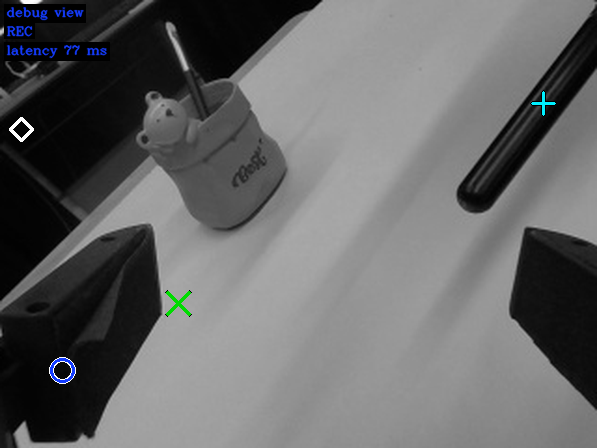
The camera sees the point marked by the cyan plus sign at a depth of thirteen centimetres.
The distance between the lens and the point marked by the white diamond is one hundred forty-one centimetres.
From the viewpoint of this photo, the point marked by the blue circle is six centimetres away.
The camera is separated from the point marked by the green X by twenty-seven centimetres.
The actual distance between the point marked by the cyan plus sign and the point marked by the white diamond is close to one hundred sixty-nine centimetres.
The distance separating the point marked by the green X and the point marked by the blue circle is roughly twenty-two centimetres.
